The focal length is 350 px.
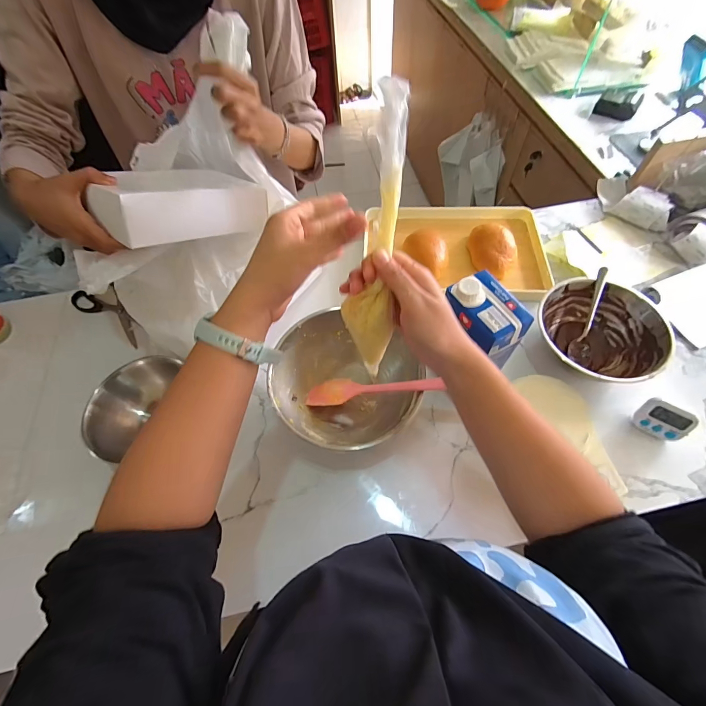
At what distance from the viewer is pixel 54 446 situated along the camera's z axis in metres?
0.552

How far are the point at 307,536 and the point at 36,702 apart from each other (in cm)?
32.4

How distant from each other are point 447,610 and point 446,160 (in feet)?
5.321

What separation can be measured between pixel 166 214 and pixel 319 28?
2.434m

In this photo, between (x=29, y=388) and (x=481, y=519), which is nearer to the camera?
(x=481, y=519)

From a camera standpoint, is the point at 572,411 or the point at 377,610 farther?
the point at 572,411

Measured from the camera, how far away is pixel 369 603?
206mm

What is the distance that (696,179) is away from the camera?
70.4cm

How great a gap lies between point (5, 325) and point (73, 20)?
0.506 metres

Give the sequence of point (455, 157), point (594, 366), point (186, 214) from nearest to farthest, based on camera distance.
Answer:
point (186, 214) < point (594, 366) < point (455, 157)

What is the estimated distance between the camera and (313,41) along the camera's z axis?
2.144m

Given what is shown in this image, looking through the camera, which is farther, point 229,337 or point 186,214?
point 186,214

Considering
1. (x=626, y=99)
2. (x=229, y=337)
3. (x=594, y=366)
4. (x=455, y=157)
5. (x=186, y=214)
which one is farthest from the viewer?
(x=455, y=157)

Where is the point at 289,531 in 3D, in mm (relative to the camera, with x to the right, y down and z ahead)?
(-86, 242, 479)

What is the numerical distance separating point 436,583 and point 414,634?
0.035m

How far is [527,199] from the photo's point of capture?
1123 millimetres

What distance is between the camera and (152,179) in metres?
0.500

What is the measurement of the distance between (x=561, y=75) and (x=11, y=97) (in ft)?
4.022

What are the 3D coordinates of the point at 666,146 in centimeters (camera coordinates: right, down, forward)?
(60.5, -39.7, 67.1)

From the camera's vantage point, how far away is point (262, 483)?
516mm

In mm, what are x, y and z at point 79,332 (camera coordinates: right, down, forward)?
(-495, -36, 650)

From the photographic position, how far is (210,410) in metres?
0.280

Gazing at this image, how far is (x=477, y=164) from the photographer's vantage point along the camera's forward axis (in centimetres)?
124.8
